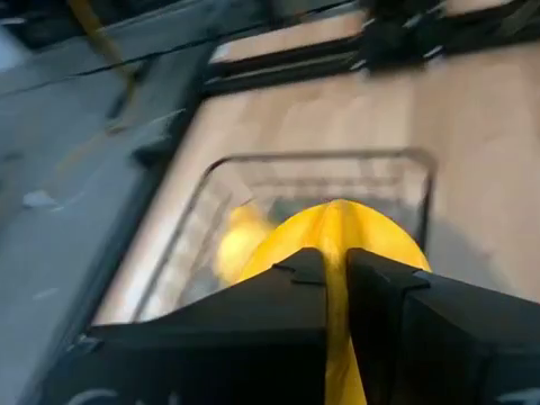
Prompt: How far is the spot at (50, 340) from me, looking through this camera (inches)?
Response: ~68.8 in

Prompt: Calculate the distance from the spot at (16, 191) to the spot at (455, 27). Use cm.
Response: ~311.9 cm

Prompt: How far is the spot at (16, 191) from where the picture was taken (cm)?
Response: ~281.5 cm

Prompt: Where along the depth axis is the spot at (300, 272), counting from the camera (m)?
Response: ~0.072 m

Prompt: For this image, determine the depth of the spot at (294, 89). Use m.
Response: ~0.704 m

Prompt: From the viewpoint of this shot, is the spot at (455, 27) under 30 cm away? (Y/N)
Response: N

